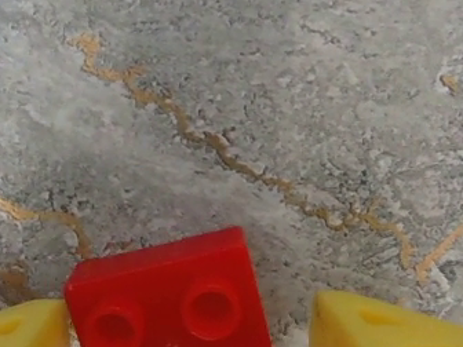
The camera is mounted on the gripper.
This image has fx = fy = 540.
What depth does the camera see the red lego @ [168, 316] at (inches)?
3.4

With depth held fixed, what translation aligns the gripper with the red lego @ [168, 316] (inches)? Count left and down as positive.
(+0.1, -0.2)

